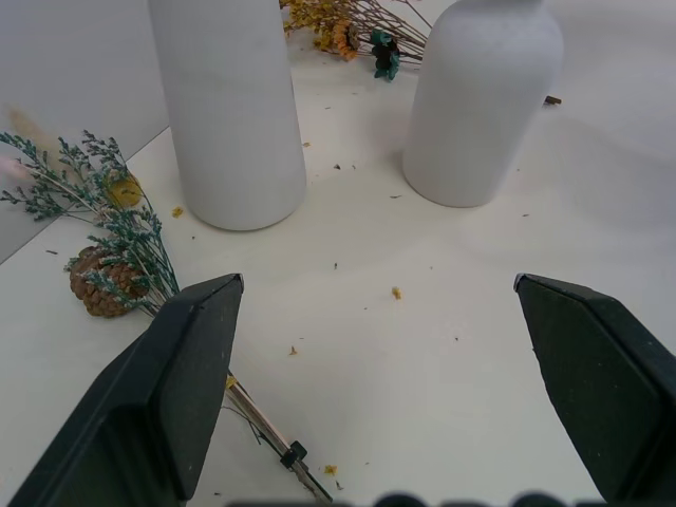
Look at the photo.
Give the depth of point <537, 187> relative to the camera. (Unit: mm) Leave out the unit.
304

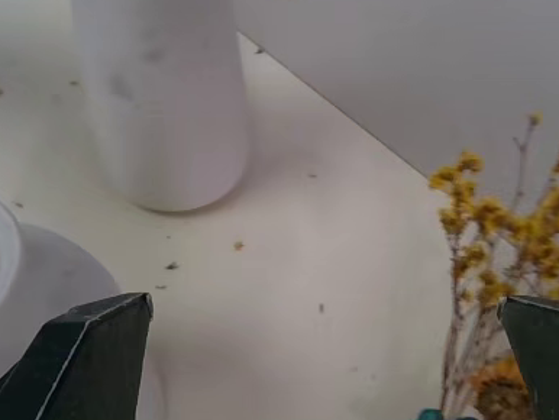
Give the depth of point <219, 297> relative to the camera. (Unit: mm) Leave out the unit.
292

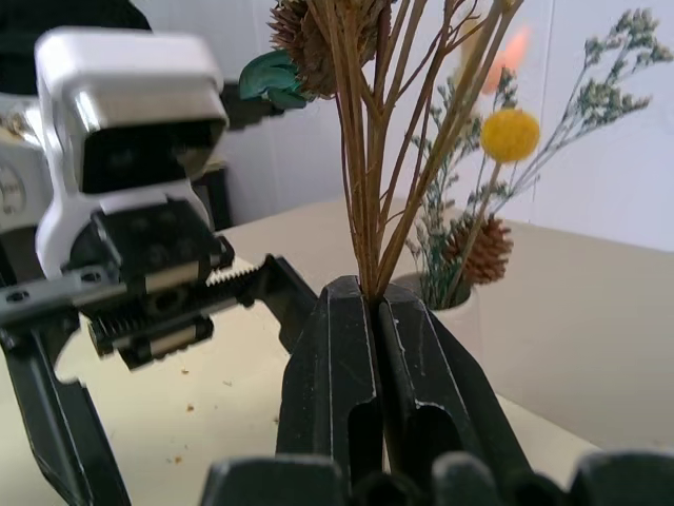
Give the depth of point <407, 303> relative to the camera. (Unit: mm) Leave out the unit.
79

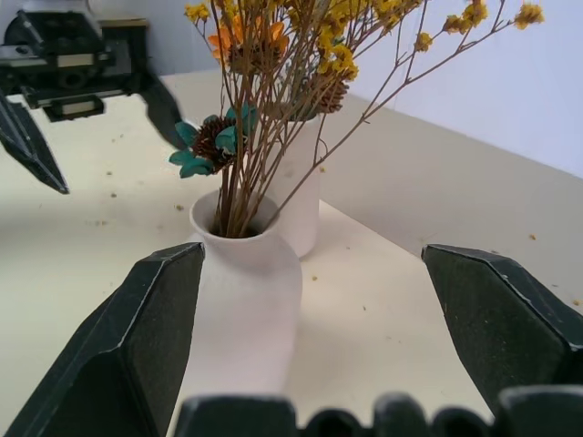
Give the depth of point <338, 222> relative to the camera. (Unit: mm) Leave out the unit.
438

